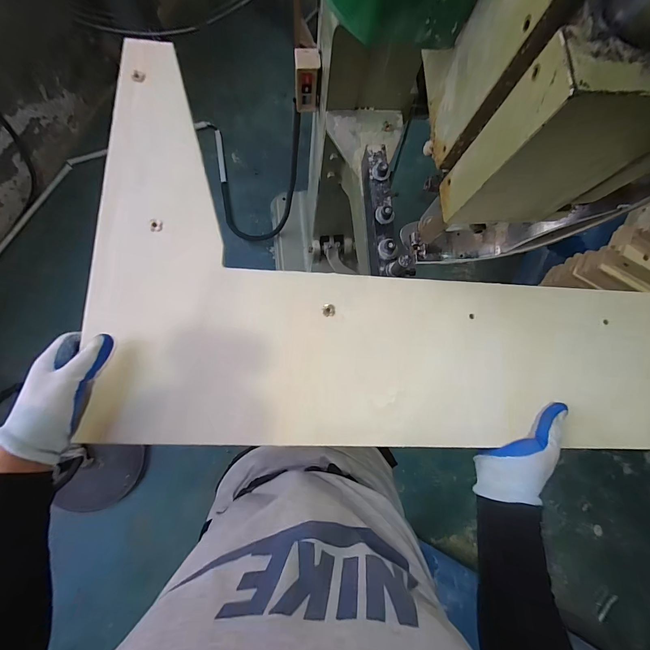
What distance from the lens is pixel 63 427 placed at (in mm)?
351

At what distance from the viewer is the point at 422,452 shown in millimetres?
1390

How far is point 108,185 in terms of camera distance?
1.343 ft

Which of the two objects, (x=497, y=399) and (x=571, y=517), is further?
(x=571, y=517)

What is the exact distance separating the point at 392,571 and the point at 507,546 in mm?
209

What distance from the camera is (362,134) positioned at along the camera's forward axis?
637 mm

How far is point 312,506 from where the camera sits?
331 mm

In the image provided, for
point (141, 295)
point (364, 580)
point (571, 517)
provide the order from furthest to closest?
1. point (571, 517)
2. point (141, 295)
3. point (364, 580)

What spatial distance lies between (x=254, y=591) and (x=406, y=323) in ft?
1.058

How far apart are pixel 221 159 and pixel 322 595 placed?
1654 millimetres

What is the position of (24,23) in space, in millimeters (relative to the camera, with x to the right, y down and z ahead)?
(-1031, -1034, 1094)

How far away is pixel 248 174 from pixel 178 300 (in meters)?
1.309

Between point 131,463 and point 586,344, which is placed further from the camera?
point 131,463

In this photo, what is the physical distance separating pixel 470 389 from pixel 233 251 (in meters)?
1.252

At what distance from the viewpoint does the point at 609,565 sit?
1.384 metres

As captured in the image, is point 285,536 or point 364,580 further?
point 285,536

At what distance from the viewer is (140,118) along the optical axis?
0.428 m

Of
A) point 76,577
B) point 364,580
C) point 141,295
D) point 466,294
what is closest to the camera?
point 364,580

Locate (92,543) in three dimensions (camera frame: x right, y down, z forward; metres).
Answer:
(-0.891, 0.836, 1.222)

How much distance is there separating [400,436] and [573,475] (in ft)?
5.067

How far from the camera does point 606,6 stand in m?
0.139

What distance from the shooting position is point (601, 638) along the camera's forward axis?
1310 mm

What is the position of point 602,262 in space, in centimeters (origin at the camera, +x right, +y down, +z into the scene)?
(77.6, -17.4, 89.2)
